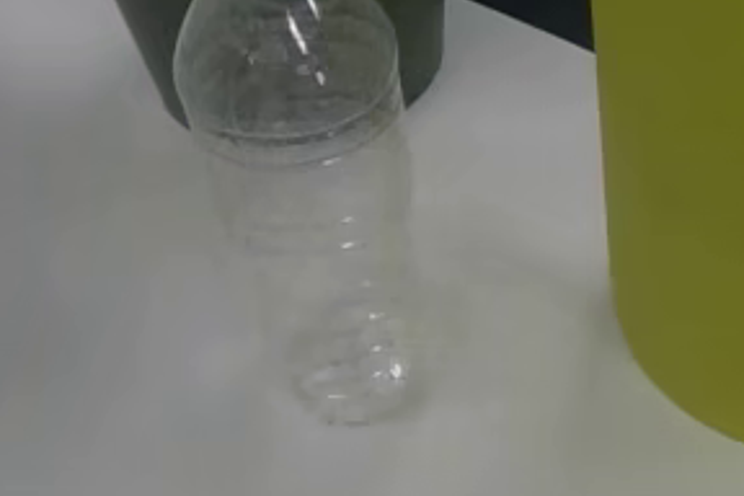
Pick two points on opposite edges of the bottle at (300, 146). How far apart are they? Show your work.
Physical span ≈ 5.9 cm
Edge pixels: (213, 178), (401, 111)
Span in the image = √((401 − 213)² + (178 − 111)²) = 200 px
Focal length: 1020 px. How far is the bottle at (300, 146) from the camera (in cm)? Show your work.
Distance from the camera = focal length × physical span ÷ span in the image = 1020 × 5.9 ÷ 200 = 30.1 cm
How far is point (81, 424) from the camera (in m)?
0.41
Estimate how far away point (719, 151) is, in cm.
27.4
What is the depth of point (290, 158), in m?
0.29
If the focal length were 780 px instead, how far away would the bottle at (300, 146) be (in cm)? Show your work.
Distance from the camera = focal length × physical span ÷ span in the image = 780 × 5.9 ÷ 200 = 23.0 cm
